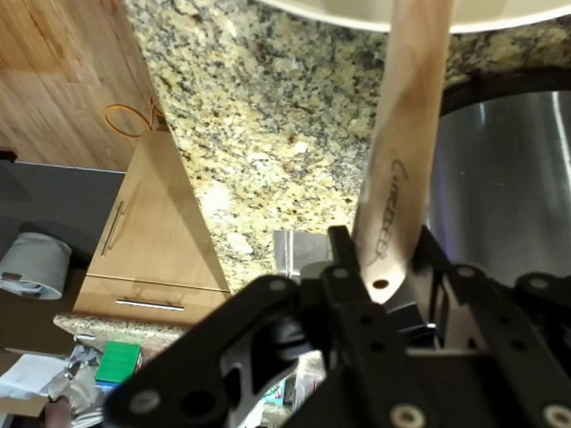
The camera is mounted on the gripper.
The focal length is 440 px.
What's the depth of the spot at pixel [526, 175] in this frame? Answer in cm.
25.5 cm.

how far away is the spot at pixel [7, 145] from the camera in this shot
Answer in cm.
214.4 cm.

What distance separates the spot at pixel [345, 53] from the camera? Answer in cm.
32.6 cm.

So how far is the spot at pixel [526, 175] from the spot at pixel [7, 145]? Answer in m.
2.414 m.

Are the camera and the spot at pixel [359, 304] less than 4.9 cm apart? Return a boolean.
False

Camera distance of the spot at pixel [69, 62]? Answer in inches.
63.1 in.

